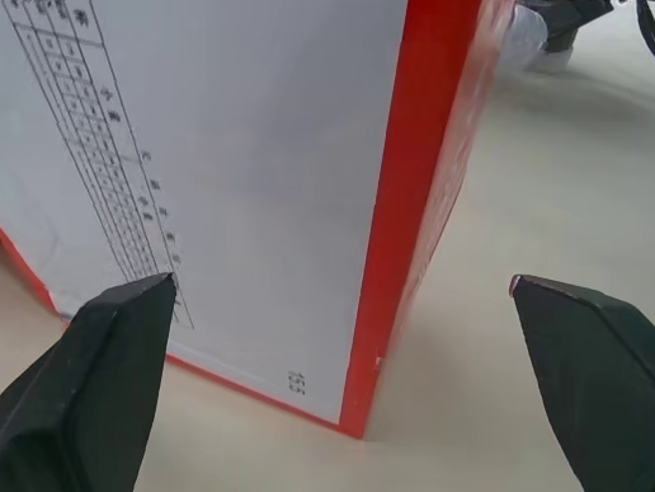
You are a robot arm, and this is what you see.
Camera distance of point column 89, row 218? No need to be exact. Use a full sentence. In this image, the depth of point column 89, row 218 is roughly 0.14 m.
Give the depth of point column 160, row 170 relative to the camera. No need to be exact. Use a full sentence. The camera's distance to point column 160, row 170 comes out to 0.11 m.
How far away from the viewer does point column 568, row 392 sit? No need to be exact. Use a full sentence. Looking through the camera, point column 568, row 392 is about 0.08 m away.
